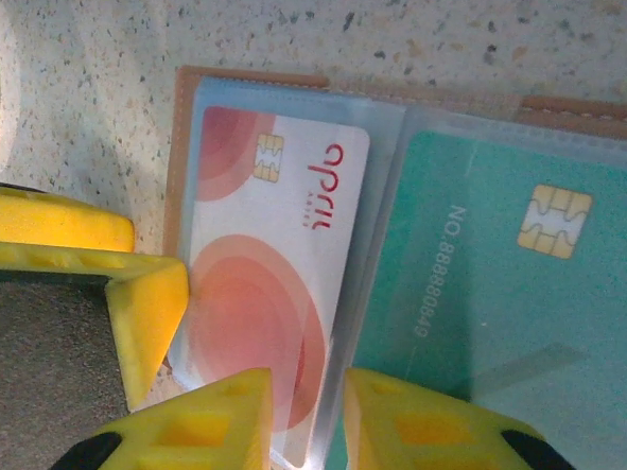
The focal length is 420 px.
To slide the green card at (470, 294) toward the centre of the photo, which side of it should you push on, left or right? Right
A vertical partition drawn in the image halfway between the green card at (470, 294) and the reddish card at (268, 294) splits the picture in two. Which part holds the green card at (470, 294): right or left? Right
